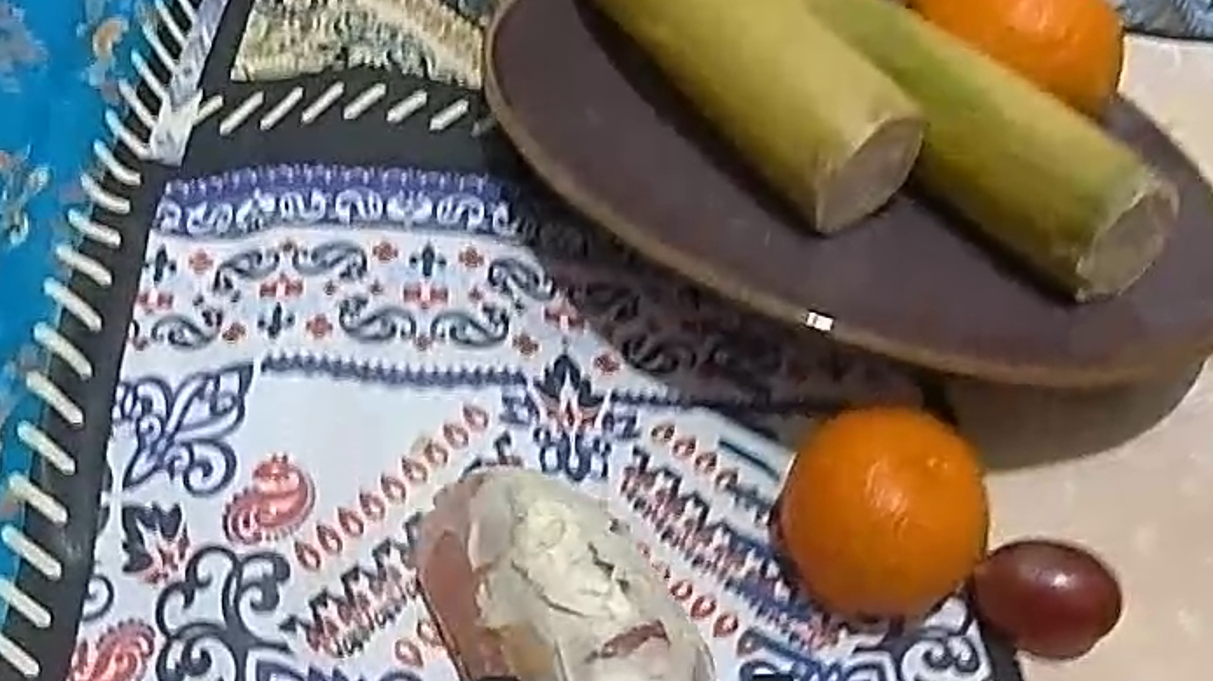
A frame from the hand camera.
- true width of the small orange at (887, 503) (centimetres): 4
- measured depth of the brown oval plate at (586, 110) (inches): 9
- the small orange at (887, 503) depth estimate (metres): 0.17
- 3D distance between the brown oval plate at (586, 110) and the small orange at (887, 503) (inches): 5
